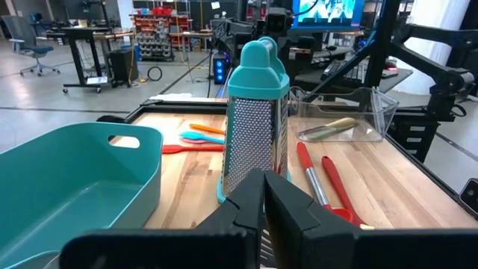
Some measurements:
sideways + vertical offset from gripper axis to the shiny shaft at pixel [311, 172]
12.0 centimetres to the right, then 16.4 centimetres down.
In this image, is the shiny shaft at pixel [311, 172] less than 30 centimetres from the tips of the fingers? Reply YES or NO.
NO.
